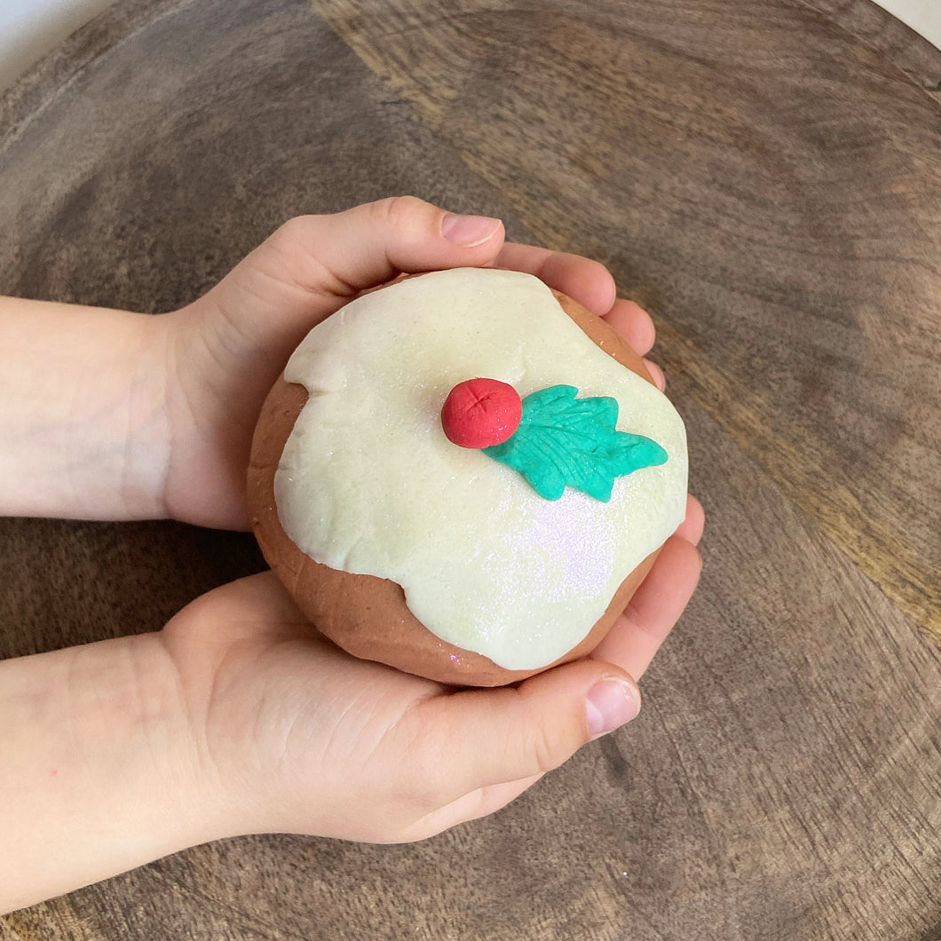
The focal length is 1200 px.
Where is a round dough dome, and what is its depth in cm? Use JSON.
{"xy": [444, 502], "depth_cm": 25.0}
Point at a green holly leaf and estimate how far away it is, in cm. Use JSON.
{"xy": [573, 444], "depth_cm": 24.9}
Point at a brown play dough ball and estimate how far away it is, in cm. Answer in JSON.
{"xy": [378, 598], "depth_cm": 25.6}
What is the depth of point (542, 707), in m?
0.27
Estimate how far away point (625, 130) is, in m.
0.37
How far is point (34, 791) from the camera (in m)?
0.27
